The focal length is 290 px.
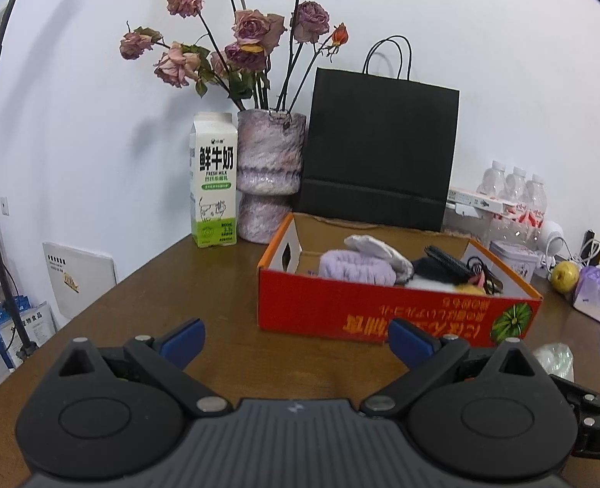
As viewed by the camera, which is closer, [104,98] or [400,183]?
[400,183]

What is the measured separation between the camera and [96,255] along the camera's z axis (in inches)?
28.80

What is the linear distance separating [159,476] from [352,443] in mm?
37

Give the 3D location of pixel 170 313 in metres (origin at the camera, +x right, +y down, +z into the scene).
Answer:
(-0.146, 0.078, 0.295)

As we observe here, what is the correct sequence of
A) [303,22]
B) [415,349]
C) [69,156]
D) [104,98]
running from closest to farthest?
[415,349] → [303,22] → [104,98] → [69,156]

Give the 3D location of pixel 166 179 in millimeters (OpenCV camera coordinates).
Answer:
(-322, -159, 633)

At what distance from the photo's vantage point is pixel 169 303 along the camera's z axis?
313 millimetres

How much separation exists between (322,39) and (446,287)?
20.66 inches

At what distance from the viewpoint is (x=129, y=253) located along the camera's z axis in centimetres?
71.9

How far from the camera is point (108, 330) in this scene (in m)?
0.244

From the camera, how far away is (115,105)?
0.586 m

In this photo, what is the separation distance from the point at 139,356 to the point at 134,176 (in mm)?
714

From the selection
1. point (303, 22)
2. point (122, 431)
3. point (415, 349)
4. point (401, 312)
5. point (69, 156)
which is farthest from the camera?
point (69, 156)

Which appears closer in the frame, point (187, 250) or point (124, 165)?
point (187, 250)

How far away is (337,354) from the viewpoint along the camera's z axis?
0.260 meters

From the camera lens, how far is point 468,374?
0.264ft

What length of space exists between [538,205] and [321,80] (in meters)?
0.540

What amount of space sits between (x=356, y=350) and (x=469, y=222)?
1.178 ft

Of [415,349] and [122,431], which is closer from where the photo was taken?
[122,431]

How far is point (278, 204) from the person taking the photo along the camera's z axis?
50.8cm

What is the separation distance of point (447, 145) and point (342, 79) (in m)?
0.208

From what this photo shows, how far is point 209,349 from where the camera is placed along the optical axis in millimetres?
250

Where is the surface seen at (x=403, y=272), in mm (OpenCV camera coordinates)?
(131, 36, 349)
